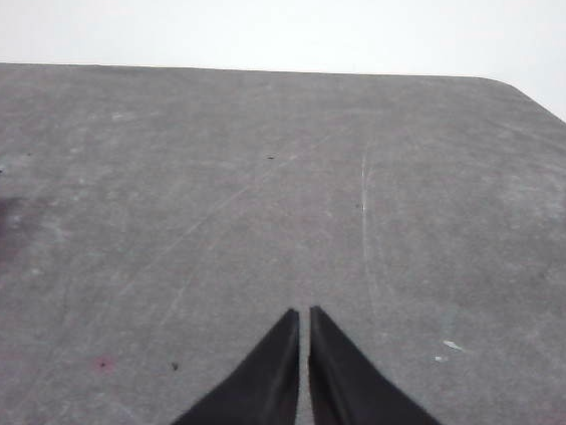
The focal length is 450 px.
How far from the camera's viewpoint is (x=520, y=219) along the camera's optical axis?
37.6 centimetres

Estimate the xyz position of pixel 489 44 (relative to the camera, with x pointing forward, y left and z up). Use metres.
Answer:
(0.676, -0.311, 0.253)

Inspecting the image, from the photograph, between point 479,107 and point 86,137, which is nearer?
point 86,137

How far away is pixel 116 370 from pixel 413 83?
591 millimetres

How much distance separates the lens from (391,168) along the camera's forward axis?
445mm

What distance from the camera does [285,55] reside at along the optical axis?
0.681 meters

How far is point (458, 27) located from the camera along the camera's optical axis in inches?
26.10

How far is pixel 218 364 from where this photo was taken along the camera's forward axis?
0.813 ft

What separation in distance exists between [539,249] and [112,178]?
35.7 centimetres

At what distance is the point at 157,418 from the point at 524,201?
13.74 inches

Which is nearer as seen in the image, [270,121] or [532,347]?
[532,347]

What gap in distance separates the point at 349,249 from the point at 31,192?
0.864ft

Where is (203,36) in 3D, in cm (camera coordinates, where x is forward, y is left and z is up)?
(66.4, 11.5, 25.3)

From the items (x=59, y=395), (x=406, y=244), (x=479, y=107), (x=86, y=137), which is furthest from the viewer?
(x=479, y=107)

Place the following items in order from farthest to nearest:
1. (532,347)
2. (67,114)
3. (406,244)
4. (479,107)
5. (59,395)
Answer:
1. (479,107)
2. (67,114)
3. (406,244)
4. (532,347)
5. (59,395)

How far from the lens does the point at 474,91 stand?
0.661 meters

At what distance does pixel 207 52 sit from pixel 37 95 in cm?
23.5

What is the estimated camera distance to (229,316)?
27.6cm

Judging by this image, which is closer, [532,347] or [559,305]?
[532,347]

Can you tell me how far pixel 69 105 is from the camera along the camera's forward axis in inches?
21.47

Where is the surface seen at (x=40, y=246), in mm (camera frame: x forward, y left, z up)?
(327, 169, -24)

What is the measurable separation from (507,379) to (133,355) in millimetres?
204

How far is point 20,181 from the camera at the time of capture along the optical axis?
1.307 ft
